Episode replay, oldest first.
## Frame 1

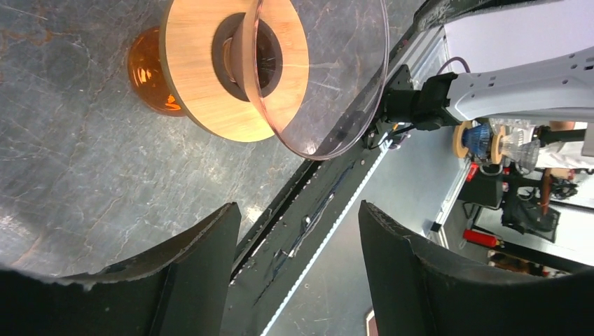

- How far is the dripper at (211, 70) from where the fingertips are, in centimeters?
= 11.2
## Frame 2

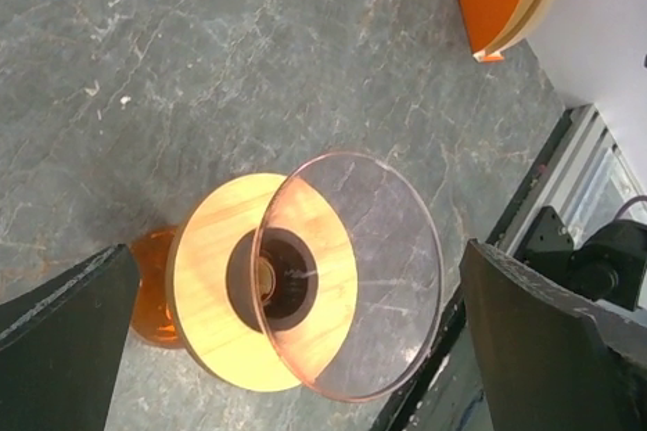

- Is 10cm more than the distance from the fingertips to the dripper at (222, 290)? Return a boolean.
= False
